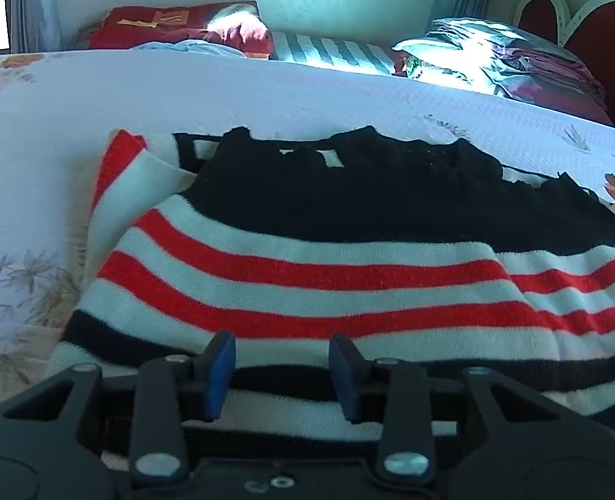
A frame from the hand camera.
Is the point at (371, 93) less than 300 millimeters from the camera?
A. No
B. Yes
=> A.
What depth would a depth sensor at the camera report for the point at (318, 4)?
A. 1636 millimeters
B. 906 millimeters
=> A.
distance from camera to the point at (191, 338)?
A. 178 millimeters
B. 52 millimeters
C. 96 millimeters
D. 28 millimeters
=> A.
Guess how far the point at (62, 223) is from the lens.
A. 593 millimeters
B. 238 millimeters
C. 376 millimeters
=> B.
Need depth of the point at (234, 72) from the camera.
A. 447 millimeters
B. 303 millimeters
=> A.
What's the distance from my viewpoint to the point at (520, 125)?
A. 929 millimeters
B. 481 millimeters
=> B.
